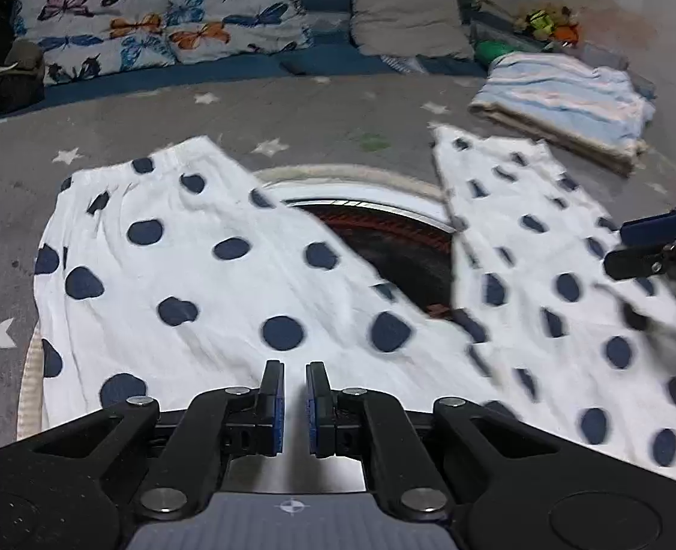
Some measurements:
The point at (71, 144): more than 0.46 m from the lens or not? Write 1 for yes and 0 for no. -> 0
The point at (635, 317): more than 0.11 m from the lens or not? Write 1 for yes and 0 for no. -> 1
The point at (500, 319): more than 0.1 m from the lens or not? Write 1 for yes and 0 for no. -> 1
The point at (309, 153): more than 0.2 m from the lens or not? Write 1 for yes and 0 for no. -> 1
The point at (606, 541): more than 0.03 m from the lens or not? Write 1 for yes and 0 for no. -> 1
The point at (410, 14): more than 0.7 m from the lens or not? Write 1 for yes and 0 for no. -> 1
